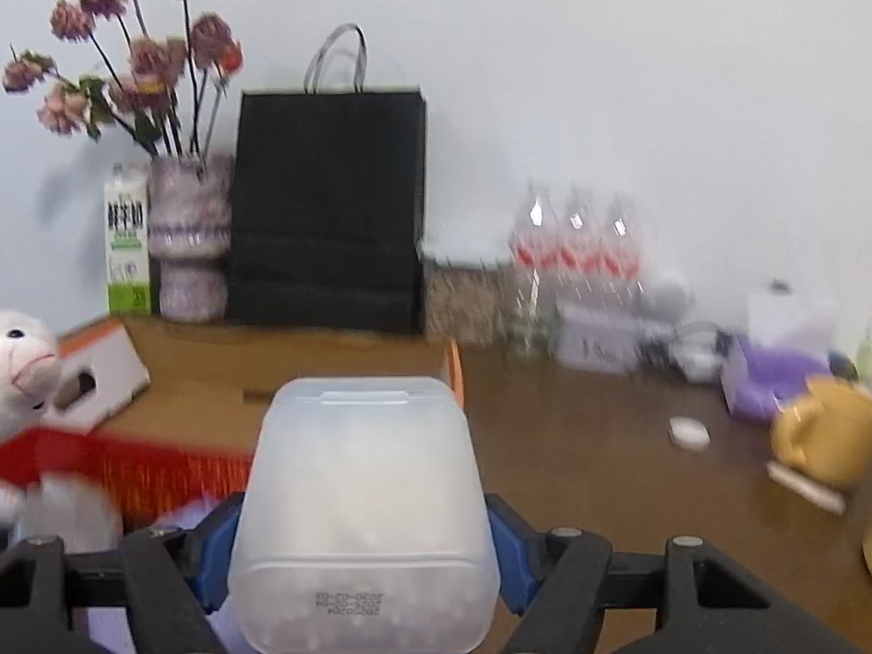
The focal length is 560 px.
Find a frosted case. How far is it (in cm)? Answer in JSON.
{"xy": [362, 540], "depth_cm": 10.7}
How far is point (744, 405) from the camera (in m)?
0.528
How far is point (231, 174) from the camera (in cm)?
75.3
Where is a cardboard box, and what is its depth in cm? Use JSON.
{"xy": [166, 404], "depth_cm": 50.5}
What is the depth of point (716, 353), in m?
0.694
